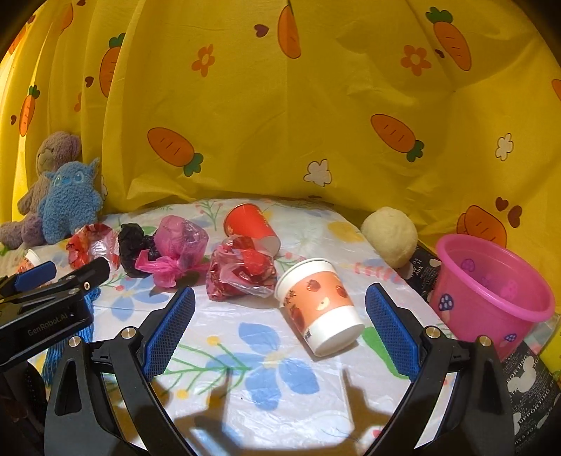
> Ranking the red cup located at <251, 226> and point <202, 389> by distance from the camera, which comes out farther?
red cup located at <251, 226>
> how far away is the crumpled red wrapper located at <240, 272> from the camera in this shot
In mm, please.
229
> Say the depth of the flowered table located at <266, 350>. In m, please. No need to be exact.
0.19
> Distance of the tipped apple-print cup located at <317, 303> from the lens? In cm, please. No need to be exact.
18
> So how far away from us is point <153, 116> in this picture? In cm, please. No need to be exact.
41
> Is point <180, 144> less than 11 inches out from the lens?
no
